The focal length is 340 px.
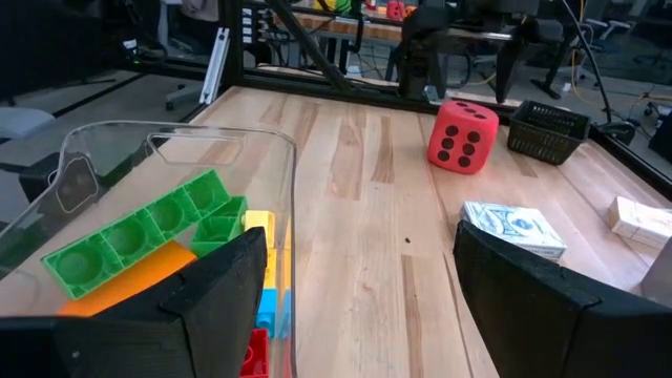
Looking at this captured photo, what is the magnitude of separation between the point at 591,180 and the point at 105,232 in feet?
2.035

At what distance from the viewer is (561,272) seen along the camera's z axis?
0.237 ft

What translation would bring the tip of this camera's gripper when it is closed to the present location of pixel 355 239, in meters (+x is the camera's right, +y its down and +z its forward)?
(0.011, 0.037, 0.242)

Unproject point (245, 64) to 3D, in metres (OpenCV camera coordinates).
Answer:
(-0.182, -0.248, 0.703)

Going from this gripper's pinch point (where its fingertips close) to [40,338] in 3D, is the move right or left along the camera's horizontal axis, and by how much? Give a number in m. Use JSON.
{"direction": "left", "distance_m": 0.040}

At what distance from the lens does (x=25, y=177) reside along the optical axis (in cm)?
29.4

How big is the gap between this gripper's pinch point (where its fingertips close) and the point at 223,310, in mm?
50

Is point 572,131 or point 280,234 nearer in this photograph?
point 280,234

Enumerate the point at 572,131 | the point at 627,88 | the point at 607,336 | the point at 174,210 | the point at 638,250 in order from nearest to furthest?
1. the point at 607,336
2. the point at 174,210
3. the point at 638,250
4. the point at 572,131
5. the point at 627,88

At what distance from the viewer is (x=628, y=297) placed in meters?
0.062

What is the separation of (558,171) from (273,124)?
0.455m

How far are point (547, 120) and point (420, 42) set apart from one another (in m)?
0.367

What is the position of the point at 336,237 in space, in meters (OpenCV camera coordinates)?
(0.003, 0.053, 0.351)

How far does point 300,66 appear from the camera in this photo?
2.585 ft

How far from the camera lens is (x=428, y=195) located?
1.422 feet

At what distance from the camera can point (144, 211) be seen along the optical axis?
245mm

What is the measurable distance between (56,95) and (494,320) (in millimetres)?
3355

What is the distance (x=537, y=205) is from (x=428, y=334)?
0.271 meters

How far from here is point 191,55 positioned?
75.8 centimetres

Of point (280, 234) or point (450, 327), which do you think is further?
point (280, 234)

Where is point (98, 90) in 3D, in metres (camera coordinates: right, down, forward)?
(-1.895, -0.761, 2.734)

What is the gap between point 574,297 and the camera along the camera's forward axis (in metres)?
0.062

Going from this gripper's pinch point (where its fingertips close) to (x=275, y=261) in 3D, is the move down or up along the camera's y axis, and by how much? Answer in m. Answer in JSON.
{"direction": "down", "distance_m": 0.046}

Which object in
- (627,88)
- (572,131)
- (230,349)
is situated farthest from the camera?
(627,88)

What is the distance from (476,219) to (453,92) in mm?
445

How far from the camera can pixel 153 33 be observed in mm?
702

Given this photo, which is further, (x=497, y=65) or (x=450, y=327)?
(x=497, y=65)
